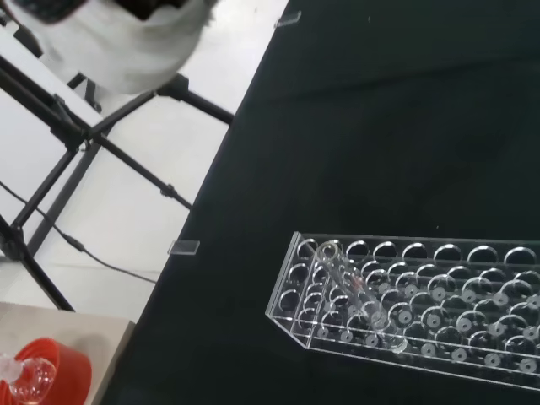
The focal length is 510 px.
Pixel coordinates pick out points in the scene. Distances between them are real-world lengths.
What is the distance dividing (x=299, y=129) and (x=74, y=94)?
2025 millimetres

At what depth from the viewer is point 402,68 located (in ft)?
2.071

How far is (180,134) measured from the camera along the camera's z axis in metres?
2.204

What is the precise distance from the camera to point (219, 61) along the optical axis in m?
2.349

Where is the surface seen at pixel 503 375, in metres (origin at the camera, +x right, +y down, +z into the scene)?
(0.166, 0.124, 0.374)

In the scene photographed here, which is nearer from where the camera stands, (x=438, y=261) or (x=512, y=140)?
(x=438, y=261)

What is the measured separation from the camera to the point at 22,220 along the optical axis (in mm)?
725

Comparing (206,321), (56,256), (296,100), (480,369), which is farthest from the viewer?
(56,256)

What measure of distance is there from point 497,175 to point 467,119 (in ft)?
0.272

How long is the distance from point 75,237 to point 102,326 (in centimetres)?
158.0

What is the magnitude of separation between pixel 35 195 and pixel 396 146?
0.513 m

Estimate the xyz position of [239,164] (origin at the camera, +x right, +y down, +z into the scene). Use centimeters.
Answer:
(-4.4, -5.0, 67.6)

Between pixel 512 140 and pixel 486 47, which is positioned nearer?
pixel 512 140

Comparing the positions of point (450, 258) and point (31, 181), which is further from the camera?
point (31, 181)

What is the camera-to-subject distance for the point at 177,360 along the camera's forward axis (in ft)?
1.742

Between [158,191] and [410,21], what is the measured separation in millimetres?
1466

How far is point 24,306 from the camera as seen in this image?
729 millimetres

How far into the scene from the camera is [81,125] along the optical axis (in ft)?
2.603

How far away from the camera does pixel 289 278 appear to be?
0.433 m

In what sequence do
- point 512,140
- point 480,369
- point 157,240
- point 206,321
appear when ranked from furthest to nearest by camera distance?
point 157,240 > point 206,321 > point 512,140 > point 480,369

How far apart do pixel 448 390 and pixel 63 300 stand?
58.6 centimetres

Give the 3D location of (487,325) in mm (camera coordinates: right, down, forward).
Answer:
(160, 91, 388)

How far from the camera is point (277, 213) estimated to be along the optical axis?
58.8cm
